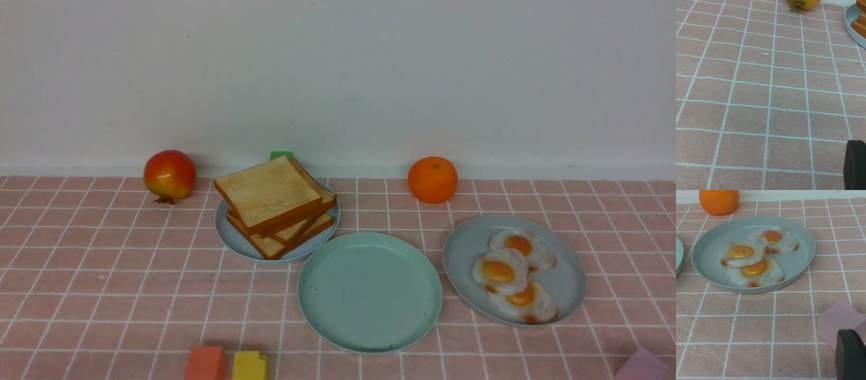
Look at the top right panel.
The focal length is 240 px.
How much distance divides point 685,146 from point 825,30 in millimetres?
307

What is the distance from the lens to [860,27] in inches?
15.88

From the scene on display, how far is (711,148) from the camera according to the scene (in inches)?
8.88

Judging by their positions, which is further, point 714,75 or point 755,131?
point 714,75

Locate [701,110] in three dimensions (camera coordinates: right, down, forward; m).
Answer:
(-0.073, 0.017, 0.258)

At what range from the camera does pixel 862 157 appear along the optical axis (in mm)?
95

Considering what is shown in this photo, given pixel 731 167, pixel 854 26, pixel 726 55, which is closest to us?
pixel 731 167

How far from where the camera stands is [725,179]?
205 mm

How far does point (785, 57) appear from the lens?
1.135 feet

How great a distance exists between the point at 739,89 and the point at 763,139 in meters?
0.077

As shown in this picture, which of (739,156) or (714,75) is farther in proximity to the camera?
(714,75)

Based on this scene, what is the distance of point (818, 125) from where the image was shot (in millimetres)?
263

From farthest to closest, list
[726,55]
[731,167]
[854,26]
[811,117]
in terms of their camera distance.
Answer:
[854,26]
[726,55]
[811,117]
[731,167]

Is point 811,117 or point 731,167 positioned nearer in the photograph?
point 731,167

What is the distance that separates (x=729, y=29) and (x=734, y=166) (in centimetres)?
23.5

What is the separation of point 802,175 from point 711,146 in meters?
0.088

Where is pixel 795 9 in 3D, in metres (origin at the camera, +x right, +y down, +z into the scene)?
(0.046, -0.160, 0.449)

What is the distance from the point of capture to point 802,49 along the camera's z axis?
36.7 cm

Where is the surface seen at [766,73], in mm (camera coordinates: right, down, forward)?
(-6, -28, 316)

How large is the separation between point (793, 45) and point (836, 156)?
7.74 inches

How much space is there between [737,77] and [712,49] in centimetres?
6.7

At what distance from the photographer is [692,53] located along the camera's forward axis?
32.6cm

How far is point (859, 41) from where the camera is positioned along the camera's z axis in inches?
15.42
